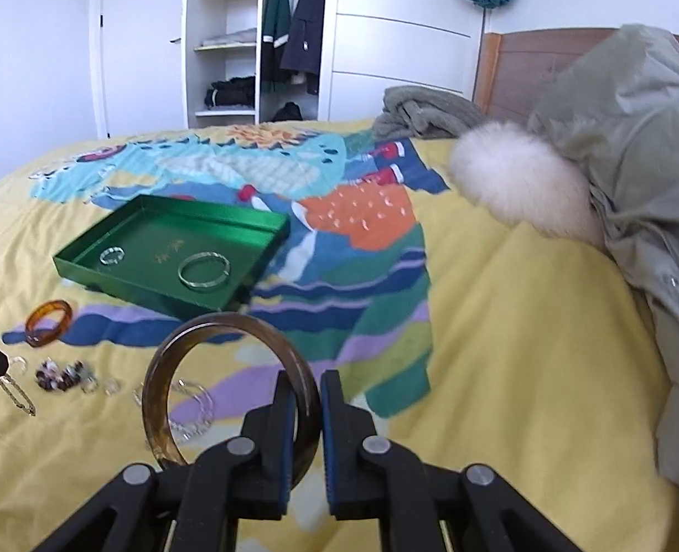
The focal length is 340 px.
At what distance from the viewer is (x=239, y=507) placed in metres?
0.06

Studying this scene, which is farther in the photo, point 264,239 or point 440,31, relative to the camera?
point 440,31

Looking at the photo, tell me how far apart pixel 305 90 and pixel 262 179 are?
134.3 cm

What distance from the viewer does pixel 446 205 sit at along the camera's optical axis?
430 mm

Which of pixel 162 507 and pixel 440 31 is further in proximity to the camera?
pixel 440 31

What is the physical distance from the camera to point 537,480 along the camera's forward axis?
0.438 ft

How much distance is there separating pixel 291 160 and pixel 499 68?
2.997 ft

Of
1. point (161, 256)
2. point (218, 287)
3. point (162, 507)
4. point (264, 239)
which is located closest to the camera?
point (162, 507)

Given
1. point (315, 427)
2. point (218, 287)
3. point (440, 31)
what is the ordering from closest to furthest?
point (315, 427) < point (218, 287) < point (440, 31)

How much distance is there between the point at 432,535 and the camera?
4.8 cm

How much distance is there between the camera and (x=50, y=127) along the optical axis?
5.005 feet

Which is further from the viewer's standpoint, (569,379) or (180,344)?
(569,379)

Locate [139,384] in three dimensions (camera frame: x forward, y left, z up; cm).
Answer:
(27.2, 18.9, -10.3)

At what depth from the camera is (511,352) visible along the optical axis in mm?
205

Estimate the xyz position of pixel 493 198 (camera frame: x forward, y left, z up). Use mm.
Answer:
(392, -196, 98)

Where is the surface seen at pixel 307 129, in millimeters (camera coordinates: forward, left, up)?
(1122, 103, 520)

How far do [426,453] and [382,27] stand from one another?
5.393ft

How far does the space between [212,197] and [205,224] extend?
0.09 m

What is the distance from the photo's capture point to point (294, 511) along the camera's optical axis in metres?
0.19

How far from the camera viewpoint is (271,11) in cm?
128.6

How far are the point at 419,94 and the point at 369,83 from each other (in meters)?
0.77

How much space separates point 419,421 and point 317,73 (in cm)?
163.0

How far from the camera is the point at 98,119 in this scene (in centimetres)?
199.3
